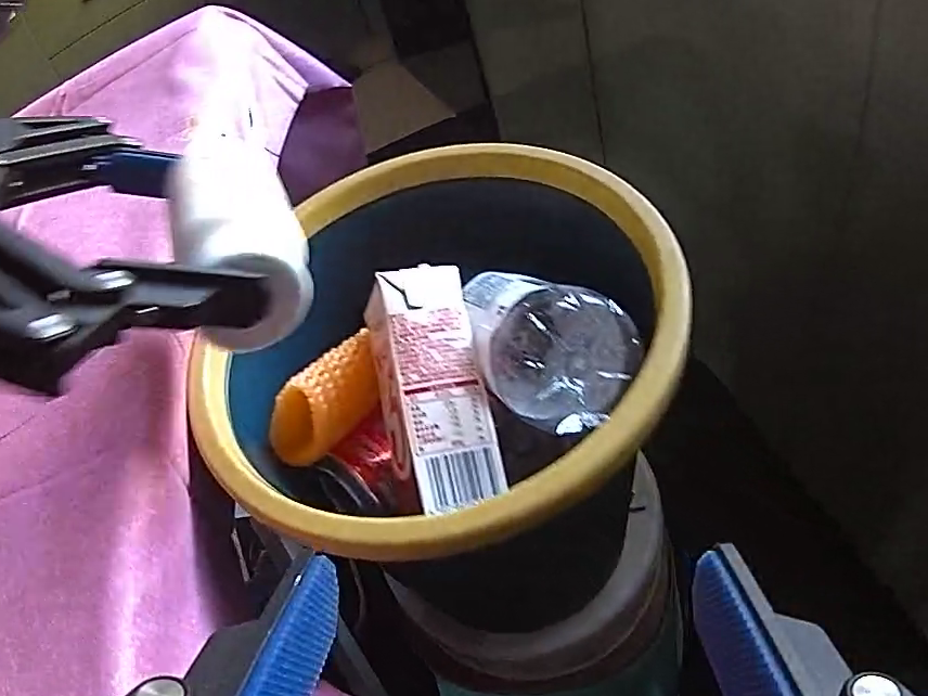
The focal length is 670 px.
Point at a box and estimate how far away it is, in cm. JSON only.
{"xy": [419, 326], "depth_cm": 28.7}
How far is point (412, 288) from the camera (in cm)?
29.2
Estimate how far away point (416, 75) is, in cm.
158.3
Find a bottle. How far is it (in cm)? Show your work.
Location: (557, 351)
Edge pixels: (532, 427), (560, 285)
Apparent span = √((560 − 532)² + (427 − 285)²) = 145 px
True span ≈ 6.1 cm
Distance = focal length × true span / apparent span = 670 × 6.1 / 145 = 28.2 cm
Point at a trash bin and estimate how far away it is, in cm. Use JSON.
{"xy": [443, 194], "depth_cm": 36.7}
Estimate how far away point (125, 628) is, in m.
0.18
